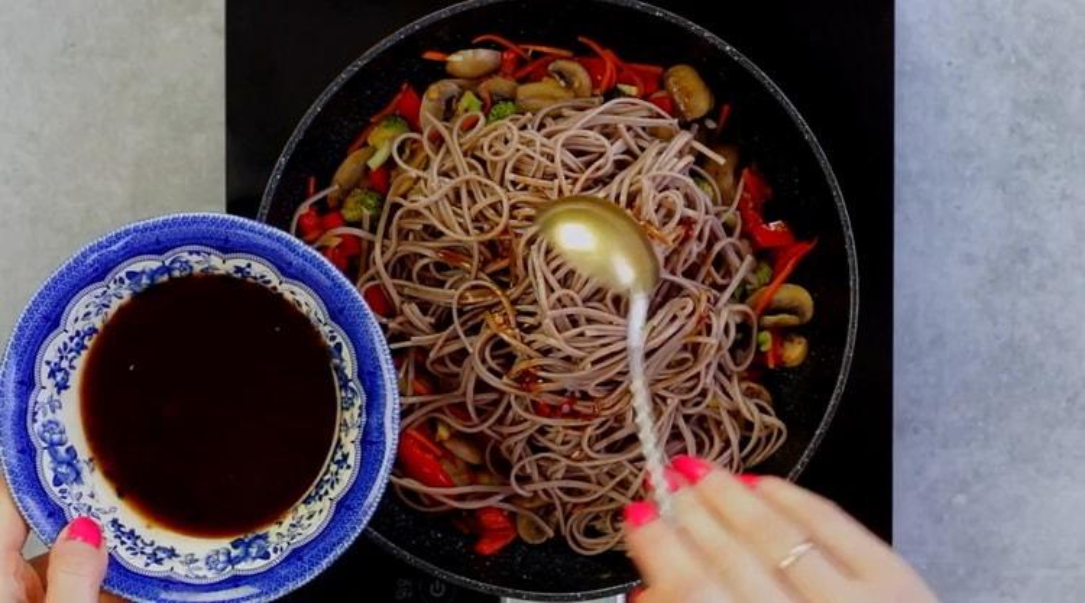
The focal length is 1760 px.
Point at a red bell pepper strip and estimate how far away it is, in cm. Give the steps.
Location: (755, 217)
Opposite edges: (742, 171), (774, 247)
Span in the image = sqrt((774 - 742)^2 + (247 - 171)^2) = 82 px
True span: about 3.9 cm
Distance = focal length * true span / span in the image = 1760 * 3.9 / 82 = 83.7 cm
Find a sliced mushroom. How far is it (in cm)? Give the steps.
Location: (784, 307)
Opposite edges: (747, 304), (812, 307)
Span in the image = sqrt((812 - 747)^2 + (307 - 304)^2) = 65 px
True span: about 3.0 cm
Distance = focal length * true span / span in the image = 1760 * 3.0 / 65 = 81.2 cm
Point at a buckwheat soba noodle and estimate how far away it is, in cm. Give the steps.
Location: (541, 315)
Opposite edges: (385, 112), (732, 467)
Span in the image = sqrt((732 - 385)^2 + (467 - 112)^2) = 496 px
True span: about 23.1 cm
Distance = focal length * true span / span in the image = 1760 * 23.1 / 496 = 82.0 cm
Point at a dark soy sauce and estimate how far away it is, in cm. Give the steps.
Location: (210, 405)
Opposite edges: (161, 284), (259, 527)
Span in the image = sqrt((259 - 161)^2 + (527 - 284)^2) = 262 px
True span: about 11.3 cm
Distance = focal length * true span / span in the image = 1760 * 11.3 / 262 = 75.9 cm
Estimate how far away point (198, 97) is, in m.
0.859
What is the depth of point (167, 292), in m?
0.753
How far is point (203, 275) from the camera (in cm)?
75.3
